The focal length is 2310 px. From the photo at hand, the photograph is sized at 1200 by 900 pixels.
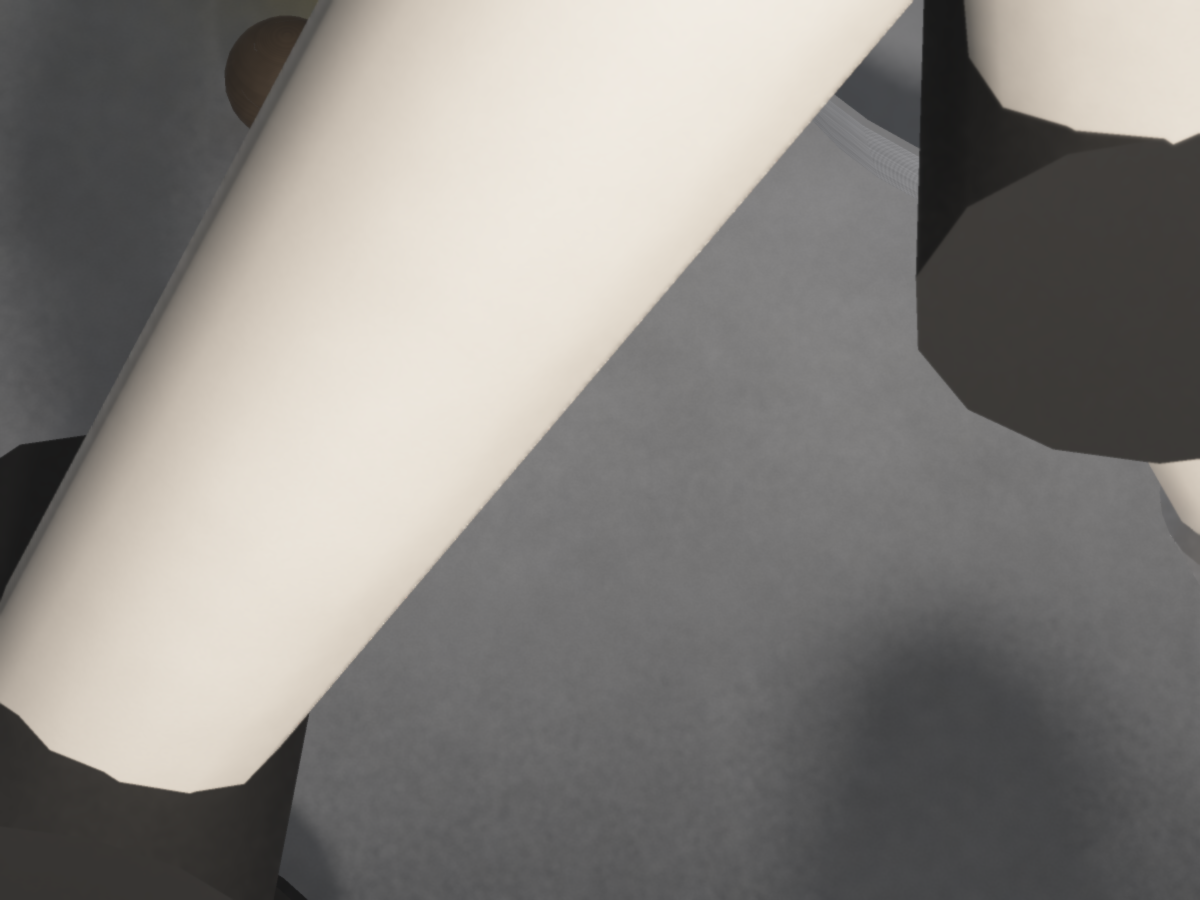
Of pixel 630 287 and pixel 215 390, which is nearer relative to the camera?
pixel 630 287

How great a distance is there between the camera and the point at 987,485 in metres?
0.700

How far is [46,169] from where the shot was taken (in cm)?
73.0

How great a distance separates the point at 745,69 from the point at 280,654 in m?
0.143

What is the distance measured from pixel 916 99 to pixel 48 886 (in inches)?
18.88

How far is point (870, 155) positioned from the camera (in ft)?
2.439

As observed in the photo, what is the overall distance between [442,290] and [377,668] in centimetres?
39.1

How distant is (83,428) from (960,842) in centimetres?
27.8

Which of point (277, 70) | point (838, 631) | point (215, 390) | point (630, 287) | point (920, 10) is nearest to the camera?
point (630, 287)

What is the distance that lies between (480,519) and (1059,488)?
177 millimetres

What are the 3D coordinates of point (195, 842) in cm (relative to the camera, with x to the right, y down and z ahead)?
(-6.7, 6.5, 38.1)

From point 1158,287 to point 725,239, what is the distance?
43.9cm

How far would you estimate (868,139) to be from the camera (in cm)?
72.7

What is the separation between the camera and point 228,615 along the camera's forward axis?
0.329m

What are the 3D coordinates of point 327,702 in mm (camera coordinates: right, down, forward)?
(-75, 69, 636)

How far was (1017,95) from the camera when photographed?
295 mm

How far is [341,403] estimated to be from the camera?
11.22 inches

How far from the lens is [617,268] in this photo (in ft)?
0.853

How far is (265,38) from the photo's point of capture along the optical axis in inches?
28.28

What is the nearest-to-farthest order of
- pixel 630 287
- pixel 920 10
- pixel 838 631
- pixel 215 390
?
pixel 630 287, pixel 215 390, pixel 838 631, pixel 920 10

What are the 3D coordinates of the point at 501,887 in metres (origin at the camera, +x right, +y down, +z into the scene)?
(-0.026, 0.116, 0.611)

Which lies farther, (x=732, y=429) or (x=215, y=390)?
(x=732, y=429)
